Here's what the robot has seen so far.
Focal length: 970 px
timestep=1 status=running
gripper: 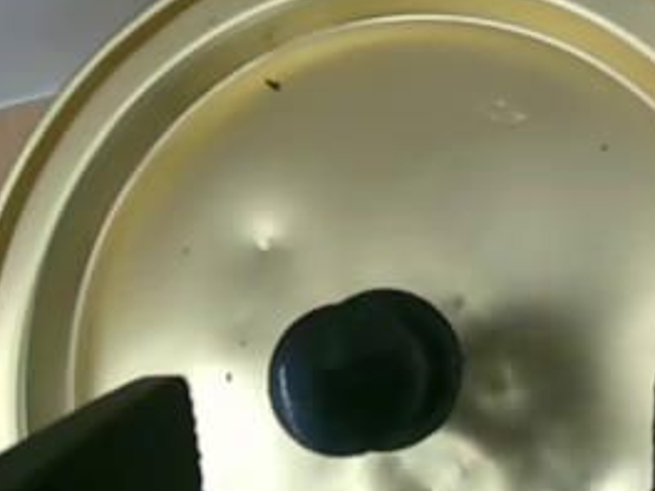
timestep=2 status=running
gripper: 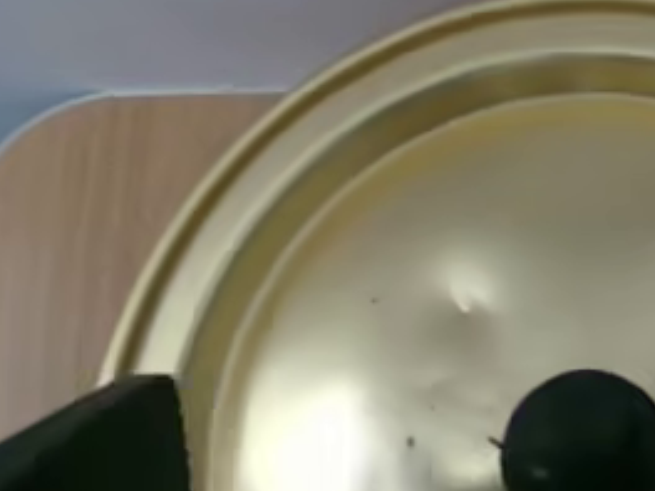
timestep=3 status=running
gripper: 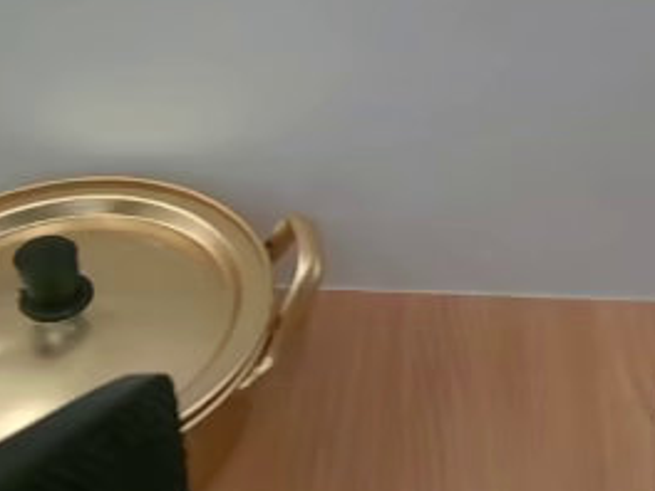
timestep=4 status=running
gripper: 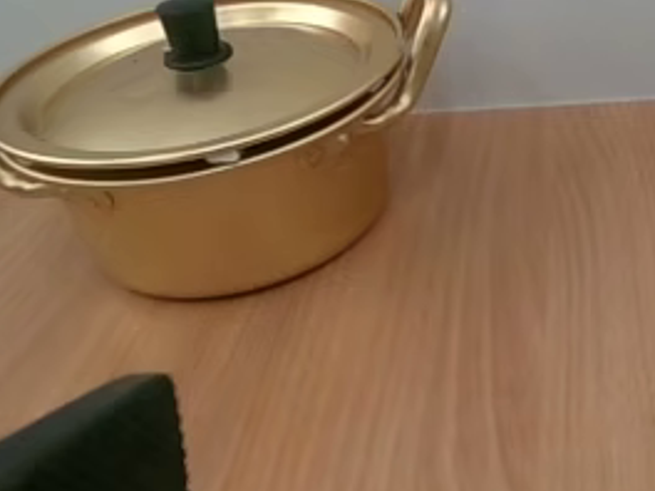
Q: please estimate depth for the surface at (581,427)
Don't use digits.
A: thirty centimetres
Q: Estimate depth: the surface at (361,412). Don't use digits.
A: thirty-three centimetres
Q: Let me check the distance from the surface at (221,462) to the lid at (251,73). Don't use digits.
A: sixteen centimetres
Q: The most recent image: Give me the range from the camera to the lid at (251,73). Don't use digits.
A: forty centimetres
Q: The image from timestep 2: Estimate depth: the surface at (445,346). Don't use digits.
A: seventeen centimetres
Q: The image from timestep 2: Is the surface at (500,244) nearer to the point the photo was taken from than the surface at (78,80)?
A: yes
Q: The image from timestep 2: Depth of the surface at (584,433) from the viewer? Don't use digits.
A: thirteen centimetres
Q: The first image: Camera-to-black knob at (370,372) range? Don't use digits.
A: fifteen centimetres
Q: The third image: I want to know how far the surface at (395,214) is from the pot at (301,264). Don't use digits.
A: nine centimetres
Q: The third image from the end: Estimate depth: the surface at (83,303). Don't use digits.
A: twenty-eight centimetres
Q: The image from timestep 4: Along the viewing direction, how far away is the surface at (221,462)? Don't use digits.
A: thirty-three centimetres
